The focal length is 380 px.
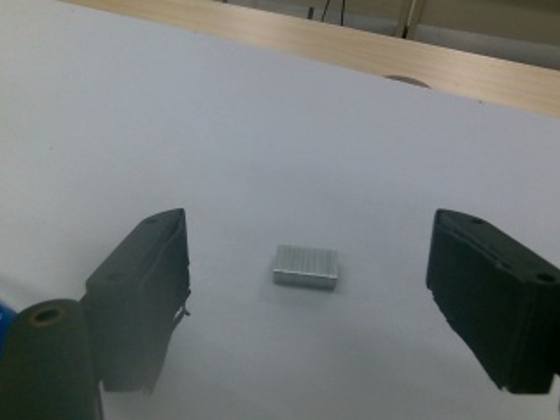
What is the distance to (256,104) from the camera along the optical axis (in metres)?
0.22

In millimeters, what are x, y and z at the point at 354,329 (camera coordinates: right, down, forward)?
(26, 43, 135)

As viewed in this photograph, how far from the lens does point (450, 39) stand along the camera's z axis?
1.24m

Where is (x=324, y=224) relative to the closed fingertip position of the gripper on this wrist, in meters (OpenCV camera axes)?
(0.012, 0.000, 0.053)

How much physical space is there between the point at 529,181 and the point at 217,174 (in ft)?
0.49

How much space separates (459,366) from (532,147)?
13.4 centimetres

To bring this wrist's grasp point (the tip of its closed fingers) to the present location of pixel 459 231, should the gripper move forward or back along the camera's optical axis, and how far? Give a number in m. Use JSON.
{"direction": "back", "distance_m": 0.028}

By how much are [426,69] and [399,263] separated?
7.73 inches

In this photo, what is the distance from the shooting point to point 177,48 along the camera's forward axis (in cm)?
26.2

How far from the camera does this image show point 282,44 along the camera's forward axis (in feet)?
1.02

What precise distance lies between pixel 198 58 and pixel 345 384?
219 mm

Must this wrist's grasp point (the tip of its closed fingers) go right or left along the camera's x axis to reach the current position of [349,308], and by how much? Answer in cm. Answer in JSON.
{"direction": "right", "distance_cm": 1.8}

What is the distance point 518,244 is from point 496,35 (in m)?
1.39

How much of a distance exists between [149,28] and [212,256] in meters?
0.21

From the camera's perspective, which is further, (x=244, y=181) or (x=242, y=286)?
(x=244, y=181)

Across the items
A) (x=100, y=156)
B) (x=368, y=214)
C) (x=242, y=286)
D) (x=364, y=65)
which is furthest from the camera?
(x=364, y=65)

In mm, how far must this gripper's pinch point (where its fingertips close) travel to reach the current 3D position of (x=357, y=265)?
49

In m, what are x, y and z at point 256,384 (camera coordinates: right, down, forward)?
(-0.008, 0.056, 0.123)

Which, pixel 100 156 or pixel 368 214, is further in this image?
pixel 100 156

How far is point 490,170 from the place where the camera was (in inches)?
7.44

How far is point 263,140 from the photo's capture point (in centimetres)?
20.1

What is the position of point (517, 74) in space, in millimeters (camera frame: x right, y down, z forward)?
(179, -102, 287)

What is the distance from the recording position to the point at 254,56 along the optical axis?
0.839 feet

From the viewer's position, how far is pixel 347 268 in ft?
0.50

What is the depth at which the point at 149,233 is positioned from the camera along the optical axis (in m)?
0.08

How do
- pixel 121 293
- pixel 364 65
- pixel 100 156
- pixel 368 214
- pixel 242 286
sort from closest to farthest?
pixel 121 293, pixel 242 286, pixel 368 214, pixel 100 156, pixel 364 65

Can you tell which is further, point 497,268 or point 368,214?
point 368,214
